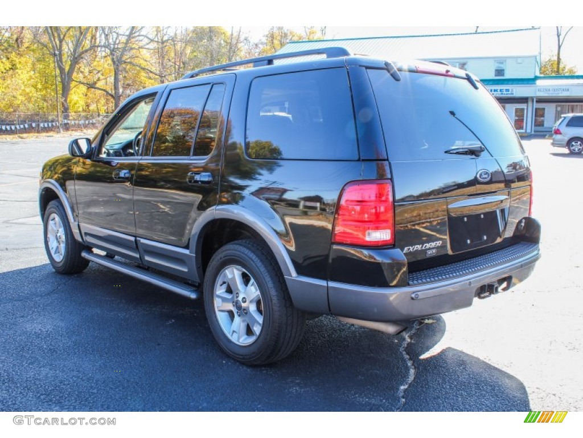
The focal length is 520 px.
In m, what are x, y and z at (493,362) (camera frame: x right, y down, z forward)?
(1.42, 1.00, 3.66)

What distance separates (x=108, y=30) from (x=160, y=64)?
7.93 meters

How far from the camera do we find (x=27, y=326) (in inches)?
170

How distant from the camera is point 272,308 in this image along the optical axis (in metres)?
3.33

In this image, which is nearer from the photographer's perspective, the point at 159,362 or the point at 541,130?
the point at 159,362

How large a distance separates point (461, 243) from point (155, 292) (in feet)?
10.4

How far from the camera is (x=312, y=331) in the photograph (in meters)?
4.27

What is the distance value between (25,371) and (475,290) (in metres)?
3.01

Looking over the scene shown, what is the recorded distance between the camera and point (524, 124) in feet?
144

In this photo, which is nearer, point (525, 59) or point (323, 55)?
point (323, 55)

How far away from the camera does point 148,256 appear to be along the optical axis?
14.8ft

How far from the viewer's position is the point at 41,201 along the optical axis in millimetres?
6125

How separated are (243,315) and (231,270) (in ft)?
1.05

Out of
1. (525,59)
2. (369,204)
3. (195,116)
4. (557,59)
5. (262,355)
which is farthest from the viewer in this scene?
(557,59)

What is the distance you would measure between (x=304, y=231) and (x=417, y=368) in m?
1.31

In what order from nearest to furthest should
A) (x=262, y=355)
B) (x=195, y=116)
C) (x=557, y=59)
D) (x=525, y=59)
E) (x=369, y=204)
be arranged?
(x=369, y=204)
(x=262, y=355)
(x=195, y=116)
(x=525, y=59)
(x=557, y=59)

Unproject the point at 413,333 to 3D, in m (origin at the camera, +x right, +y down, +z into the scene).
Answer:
(0.99, 0.92, 4.21)

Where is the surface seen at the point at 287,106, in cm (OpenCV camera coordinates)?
(-2, -74, 346)

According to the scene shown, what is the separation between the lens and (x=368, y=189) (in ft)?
9.60

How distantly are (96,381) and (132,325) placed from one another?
39.0 inches

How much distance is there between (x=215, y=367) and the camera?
3.61 meters

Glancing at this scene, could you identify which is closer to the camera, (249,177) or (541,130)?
(249,177)

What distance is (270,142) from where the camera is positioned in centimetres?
348
